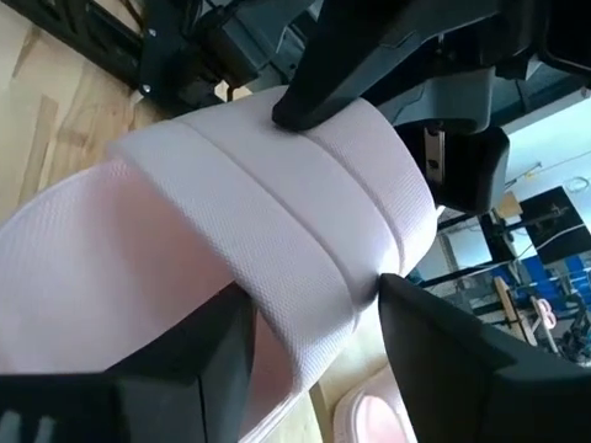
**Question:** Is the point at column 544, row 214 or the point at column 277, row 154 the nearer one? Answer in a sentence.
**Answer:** The point at column 277, row 154 is closer.

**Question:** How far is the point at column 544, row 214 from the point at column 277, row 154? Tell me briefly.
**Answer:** 343.1 cm or so.

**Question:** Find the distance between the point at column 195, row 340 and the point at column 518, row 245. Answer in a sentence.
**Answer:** It comes to 360.7 cm.

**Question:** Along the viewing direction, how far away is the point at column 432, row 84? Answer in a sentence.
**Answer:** Its depth is about 15.1 cm.

